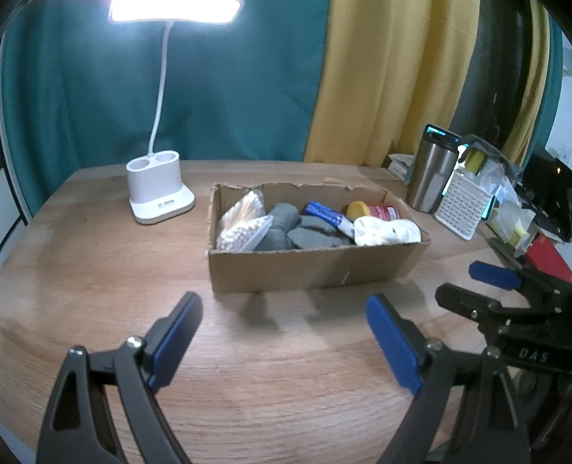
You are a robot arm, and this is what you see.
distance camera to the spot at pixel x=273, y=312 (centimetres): 23
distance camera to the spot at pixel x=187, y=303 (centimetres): 10
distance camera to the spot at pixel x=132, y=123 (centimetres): 38
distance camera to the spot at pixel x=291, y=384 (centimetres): 17
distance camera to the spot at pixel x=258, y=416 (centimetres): 14
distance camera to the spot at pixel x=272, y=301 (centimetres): 24
